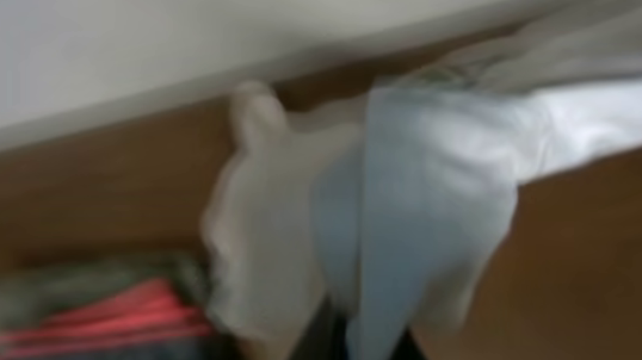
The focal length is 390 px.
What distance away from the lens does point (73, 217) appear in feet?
1.845

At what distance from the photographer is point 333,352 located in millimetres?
65

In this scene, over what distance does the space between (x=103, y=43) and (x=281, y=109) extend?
232 millimetres

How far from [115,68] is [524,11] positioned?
21.26 inches

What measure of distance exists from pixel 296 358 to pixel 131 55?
511 mm

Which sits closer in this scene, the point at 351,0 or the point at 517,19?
the point at 351,0

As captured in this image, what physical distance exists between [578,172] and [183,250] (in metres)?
0.531

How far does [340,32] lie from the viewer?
0.491 m

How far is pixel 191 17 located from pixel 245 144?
187 millimetres

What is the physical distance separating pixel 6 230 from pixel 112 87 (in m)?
0.256

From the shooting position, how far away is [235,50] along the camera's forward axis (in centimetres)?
49.8

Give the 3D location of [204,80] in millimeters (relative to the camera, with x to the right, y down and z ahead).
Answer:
(-157, -136, 534)

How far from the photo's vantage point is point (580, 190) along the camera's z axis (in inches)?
18.85

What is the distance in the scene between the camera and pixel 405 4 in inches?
18.32

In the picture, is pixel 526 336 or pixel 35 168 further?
pixel 35 168

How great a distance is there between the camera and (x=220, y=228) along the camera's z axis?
0.515m

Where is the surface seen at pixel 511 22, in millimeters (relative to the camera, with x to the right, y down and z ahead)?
(263, -218, 510)

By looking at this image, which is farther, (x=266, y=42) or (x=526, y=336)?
(x=266, y=42)

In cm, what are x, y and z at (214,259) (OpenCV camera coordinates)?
(-13.6, 10.2, 51.1)

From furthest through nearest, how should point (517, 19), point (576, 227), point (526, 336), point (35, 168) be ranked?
point (35, 168) → point (517, 19) → point (576, 227) → point (526, 336)

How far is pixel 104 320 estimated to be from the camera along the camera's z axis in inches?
17.99

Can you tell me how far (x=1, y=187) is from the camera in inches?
23.54

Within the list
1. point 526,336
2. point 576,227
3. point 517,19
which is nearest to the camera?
point 526,336
